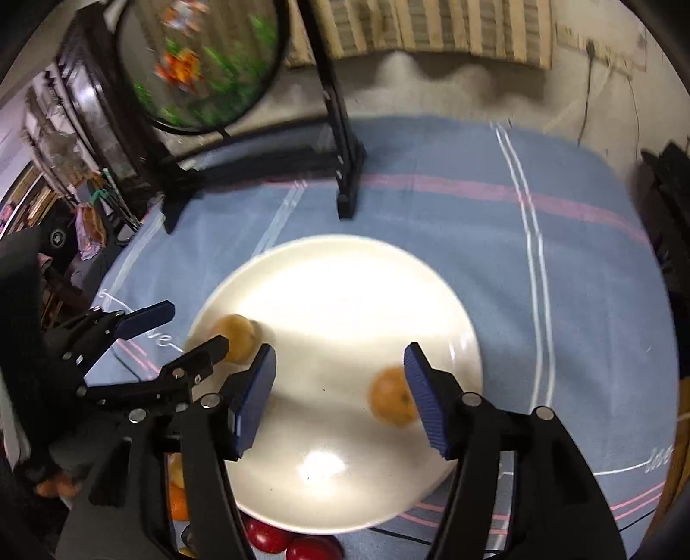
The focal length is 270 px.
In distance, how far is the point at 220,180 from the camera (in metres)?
0.388

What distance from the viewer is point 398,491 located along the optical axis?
0.133m

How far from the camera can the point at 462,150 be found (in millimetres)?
316

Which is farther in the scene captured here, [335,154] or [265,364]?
[335,154]

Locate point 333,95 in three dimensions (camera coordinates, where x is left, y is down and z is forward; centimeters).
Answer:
(1.0, -20.4, 23.9)

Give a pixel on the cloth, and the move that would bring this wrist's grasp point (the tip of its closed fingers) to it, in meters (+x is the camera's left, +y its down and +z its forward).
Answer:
(561,259), offset (-0.218, -0.059, 0.068)

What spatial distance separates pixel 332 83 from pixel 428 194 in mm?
170

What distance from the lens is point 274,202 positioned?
36.2 centimetres

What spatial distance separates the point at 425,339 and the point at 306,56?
817mm

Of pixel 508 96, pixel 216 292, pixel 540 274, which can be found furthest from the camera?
pixel 508 96

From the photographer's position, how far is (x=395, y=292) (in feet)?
0.732

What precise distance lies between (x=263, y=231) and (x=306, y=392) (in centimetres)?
21.7

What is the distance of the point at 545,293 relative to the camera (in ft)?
0.618

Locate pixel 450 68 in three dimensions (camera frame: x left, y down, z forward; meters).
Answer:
(-0.348, -0.680, 0.588)

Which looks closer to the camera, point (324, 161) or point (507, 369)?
point (507, 369)

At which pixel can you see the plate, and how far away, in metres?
[345,293], 0.242 metres

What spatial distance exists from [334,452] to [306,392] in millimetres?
55

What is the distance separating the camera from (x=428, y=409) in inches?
3.17

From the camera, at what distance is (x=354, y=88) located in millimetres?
764
